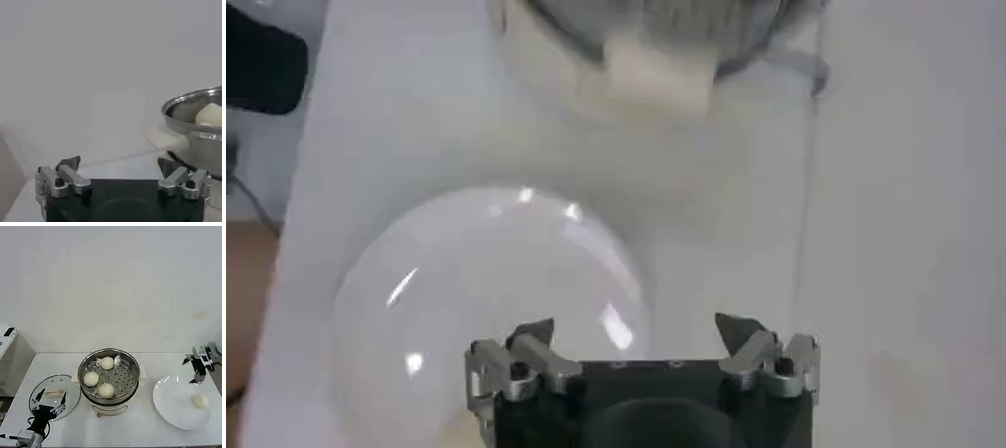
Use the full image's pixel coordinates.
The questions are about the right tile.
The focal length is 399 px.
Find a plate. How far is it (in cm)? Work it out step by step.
Pixel: (470, 292)
Endpoints: (335, 358), (623, 244)
Size in the image = sqrt((623 - 335)^2 + (358 - 244)^2) = 310 px
Physical size ≈ 29.7 cm
Depth = focal length * physical size / size in the image = 399 * 29.7 / 310 = 38.2 cm
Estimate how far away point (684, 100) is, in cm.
28.5
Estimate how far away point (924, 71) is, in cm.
53.0
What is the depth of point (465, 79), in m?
0.424
